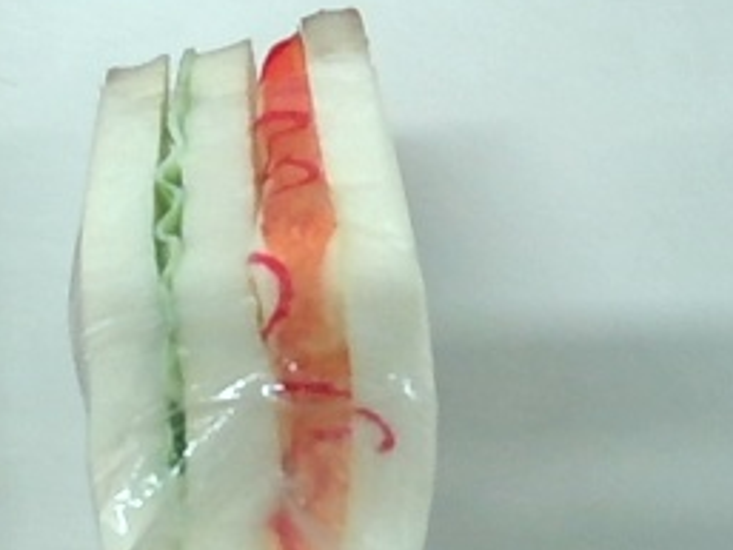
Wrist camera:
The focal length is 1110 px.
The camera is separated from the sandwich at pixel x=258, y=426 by 134 millimetres.
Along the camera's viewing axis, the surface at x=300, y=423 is 134 millimetres out.
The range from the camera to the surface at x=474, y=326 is 301 millimetres.
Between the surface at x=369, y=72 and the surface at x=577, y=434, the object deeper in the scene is the surface at x=577, y=434.
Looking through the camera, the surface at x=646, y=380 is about 304 millimetres away.
